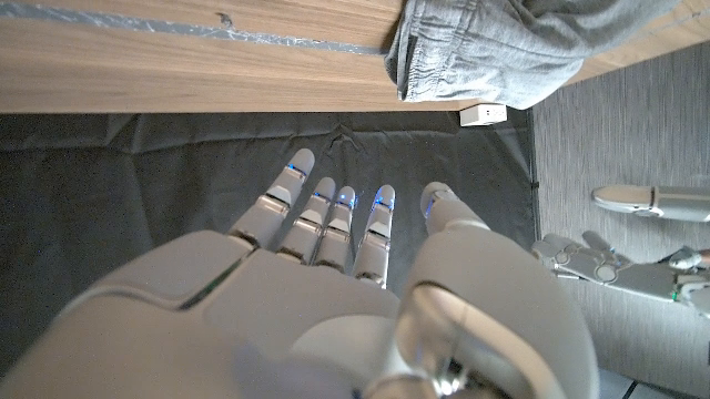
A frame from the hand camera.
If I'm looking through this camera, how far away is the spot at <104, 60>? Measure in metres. Roughly 0.27 m.
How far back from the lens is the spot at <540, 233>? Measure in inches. 37 in.
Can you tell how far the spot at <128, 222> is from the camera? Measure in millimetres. 411 mm, roughly.
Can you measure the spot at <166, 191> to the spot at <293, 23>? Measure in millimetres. roughly 356 mm
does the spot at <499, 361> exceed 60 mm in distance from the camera No.
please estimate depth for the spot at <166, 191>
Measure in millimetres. The camera is 435 mm from the spot at <166, 191>.
